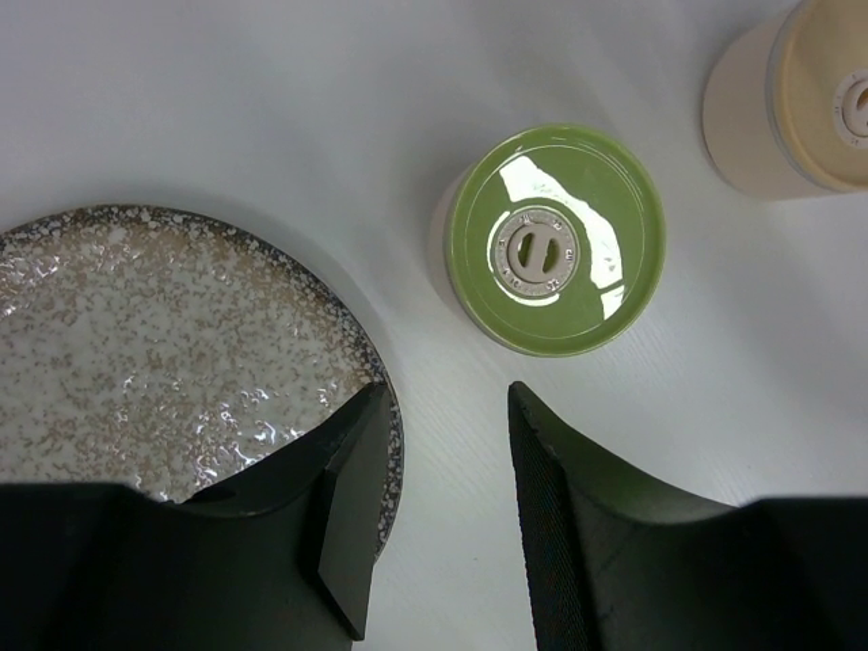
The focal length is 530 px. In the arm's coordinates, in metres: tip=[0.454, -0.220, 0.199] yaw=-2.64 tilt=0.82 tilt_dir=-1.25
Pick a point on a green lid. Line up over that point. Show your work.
Green lid: pixel (556, 238)
Going straight down, the gripper lands at: (394, 339)
Gap right in the picture ≈ 0.076 m
Gap up in the picture ≈ 0.055 m
Picture right, in the arm's axes = (cos(yaw), sin(yaw)) = (cos(-2.64), sin(-2.64)) = (-0.877, -0.481)
Picture up, in the arm's axes = (-sin(yaw), cos(yaw)) = (0.481, -0.877)
Move = gap right · picture right + gap up · picture up = 0.076 · (-0.877, -0.481) + 0.055 · (0.481, -0.877) = (-0.040, -0.085) m
New position = tip + move = (0.454, -0.220) + (-0.040, -0.085) = (0.414, -0.305) m
Length of the move = √((-0.040)² + (-0.085)²) = 0.094 m
Lined up already (within 0.02 m)? 0.094 ≥ 0.02, so no
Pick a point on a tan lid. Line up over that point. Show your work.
Tan lid: pixel (821, 67)
Going straight down, the gripper lands at: (394, 339)
Gap right in the picture ≈ 0.223 m
Gap up in the picture ≈ 0.147 m
Picture right, in the arm's axes = (cos(yaw), sin(yaw)) = (cos(-2.64), sin(-2.64)) = (-0.877, -0.481)
Picture up, in the arm's axes = (-sin(yaw), cos(yaw)) = (0.481, -0.877)
Move = gap right · picture right + gap up · picture up = 0.223 · (-0.877, -0.481) + 0.147 · (0.481, -0.877) = (-0.125, -0.236) m
New position = tip + move = (0.454, -0.220) + (-0.125, -0.236) = (0.329, -0.456) m
Length of the move = √((-0.125)² + (-0.236)²) = 0.267 m
Lined up already (within 0.02 m)? 0.267 ≥ 0.02, so no
